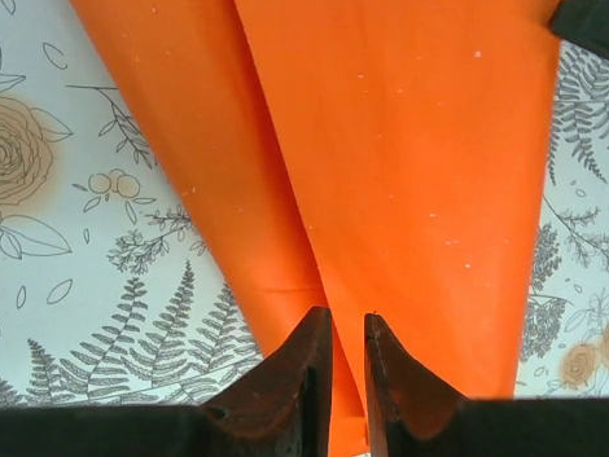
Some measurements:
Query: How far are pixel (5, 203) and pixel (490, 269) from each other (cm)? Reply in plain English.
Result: Pixel (5, 203) and pixel (490, 269) sit about 21.5 centimetres from each other.
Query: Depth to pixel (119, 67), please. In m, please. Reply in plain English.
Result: The depth of pixel (119, 67) is 0.200 metres.
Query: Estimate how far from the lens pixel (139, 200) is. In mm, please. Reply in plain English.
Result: Pixel (139, 200) lies at roughly 216 millimetres from the camera.
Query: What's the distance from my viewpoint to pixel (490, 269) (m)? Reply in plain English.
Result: The range from the camera to pixel (490, 269) is 0.249 metres.
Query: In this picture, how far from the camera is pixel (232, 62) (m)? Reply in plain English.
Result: The camera sees pixel (232, 62) at a depth of 0.201 metres.
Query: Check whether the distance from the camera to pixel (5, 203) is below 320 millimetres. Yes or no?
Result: yes
